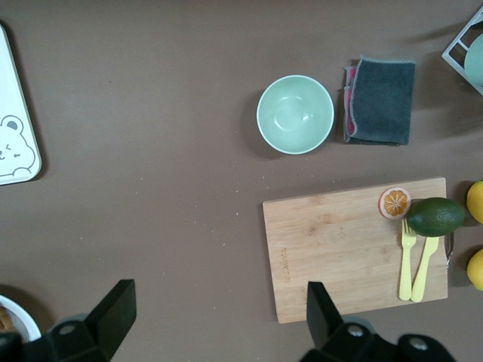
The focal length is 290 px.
To grasp the orange slice near x=395, y=200, what opening width is needed? Reply in plain English.
Answer: The orange slice near x=395, y=200 has a width of 5.5 cm.
What distance separates the wooden cutting board near x=333, y=239 from the camera? Reply in plain English.
Answer: The z-distance from the camera to the wooden cutting board near x=333, y=239 is 52.1 cm.
Is the green bowl near x=296, y=107's width under 8.3 cm?
Answer: no
How far back from the lens is the orange slice near x=395, y=200? Reply in plain English.
Answer: The range from the camera to the orange slice near x=395, y=200 is 50.8 cm.
